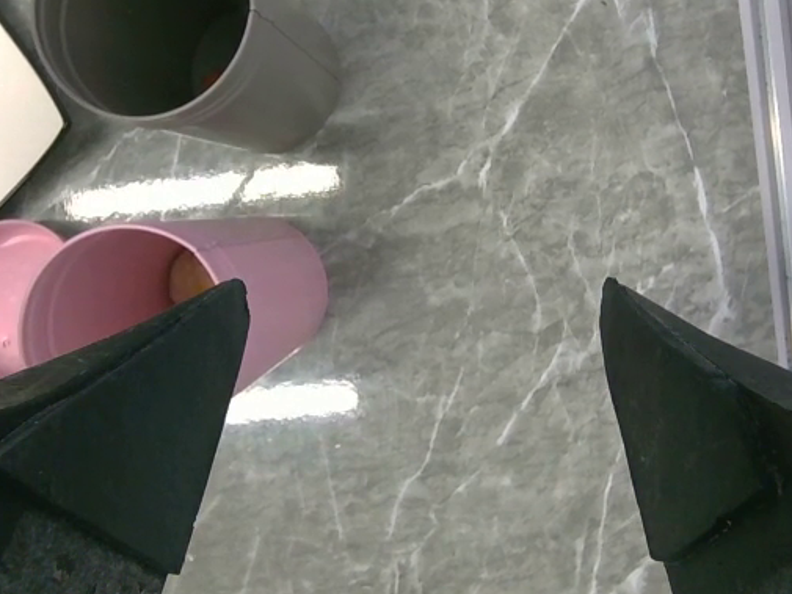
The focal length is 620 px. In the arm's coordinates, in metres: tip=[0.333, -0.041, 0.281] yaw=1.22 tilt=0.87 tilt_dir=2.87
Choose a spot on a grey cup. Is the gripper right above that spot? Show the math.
Grey cup: pixel (167, 30)
Where the gripper would land: (476, 243)
Error right in the image ≈ -0.187 m
Error up in the image ≈ 0.132 m
Image right, in the arm's axes = (cos(yaw), sin(yaw)) = (cos(1.22), sin(1.22)) = (0.344, 0.939)
Image up, in the arm's axes = (-sin(yaw), cos(yaw)) = (-0.939, 0.344)
Move = error right × image right + error up × image up = -0.187 × (0.344, 0.939) + 0.132 × (-0.939, 0.344) = (-0.188, -0.130) m
New position = tip + move = (0.333, -0.041) + (-0.188, -0.130) = (0.145, -0.171) m
Length of the move = √((-0.188)² + (-0.130)²) = 0.229 m
Lined up (within 0.02 m)? 0.229 ≥ 0.02, so no
